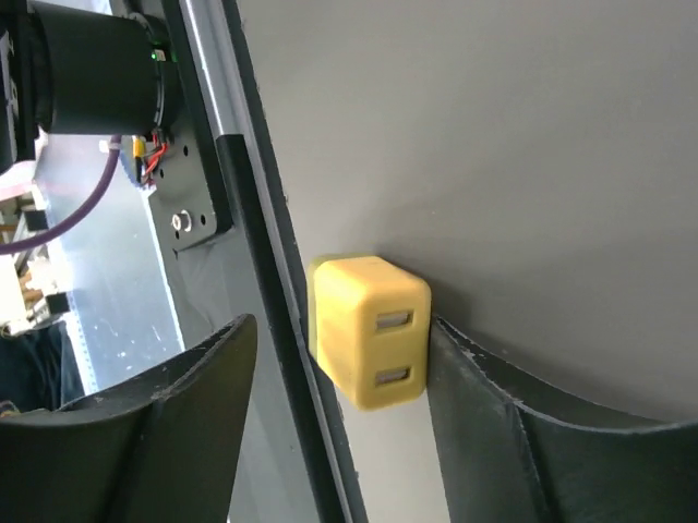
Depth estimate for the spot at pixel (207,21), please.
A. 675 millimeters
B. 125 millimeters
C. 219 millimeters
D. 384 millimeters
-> C
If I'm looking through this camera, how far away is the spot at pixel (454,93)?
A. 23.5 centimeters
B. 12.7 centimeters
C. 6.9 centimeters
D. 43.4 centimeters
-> B
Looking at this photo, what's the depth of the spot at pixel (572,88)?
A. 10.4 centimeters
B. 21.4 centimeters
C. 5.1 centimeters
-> A
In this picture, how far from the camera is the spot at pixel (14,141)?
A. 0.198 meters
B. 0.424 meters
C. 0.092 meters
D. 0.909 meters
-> A
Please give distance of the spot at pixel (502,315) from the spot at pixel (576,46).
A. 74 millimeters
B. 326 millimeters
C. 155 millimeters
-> A
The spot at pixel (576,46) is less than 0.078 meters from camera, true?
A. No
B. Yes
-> A
